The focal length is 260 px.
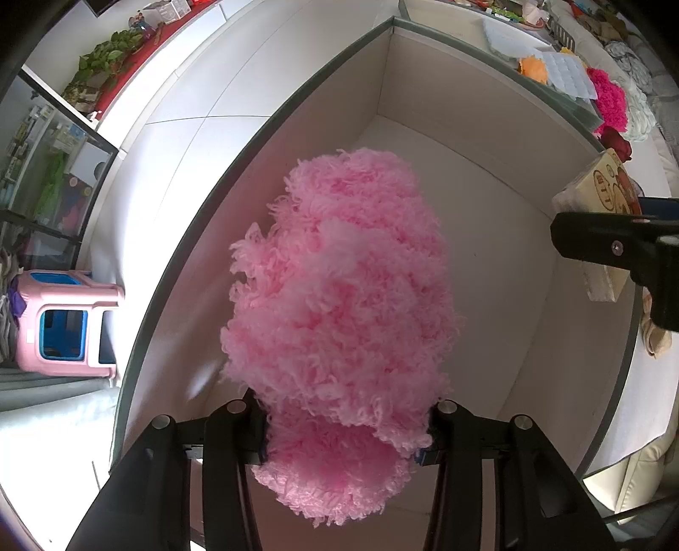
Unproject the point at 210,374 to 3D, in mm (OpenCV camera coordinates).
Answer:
(-85, 55, 149)

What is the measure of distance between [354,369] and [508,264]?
0.170 metres

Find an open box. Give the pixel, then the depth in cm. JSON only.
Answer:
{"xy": [488, 237], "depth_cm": 17.9}

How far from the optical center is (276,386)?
2.93 inches

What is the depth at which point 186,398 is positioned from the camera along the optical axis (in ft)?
0.408

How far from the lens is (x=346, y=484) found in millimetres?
64

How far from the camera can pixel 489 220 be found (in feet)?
0.593

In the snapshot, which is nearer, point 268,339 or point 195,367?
point 268,339

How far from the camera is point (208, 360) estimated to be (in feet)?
0.450

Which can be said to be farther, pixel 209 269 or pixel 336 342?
pixel 209 269

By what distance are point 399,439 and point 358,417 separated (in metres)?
0.014

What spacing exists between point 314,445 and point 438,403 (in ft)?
0.138

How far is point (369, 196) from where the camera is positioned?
0.101 meters

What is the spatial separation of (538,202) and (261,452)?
265mm

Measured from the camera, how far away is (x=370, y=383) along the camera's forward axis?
73 mm

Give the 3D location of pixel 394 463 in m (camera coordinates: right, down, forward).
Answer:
(0.017, 0.055, 0.068)

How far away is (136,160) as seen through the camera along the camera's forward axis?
0.709 feet

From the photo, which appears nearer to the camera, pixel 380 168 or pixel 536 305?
pixel 380 168
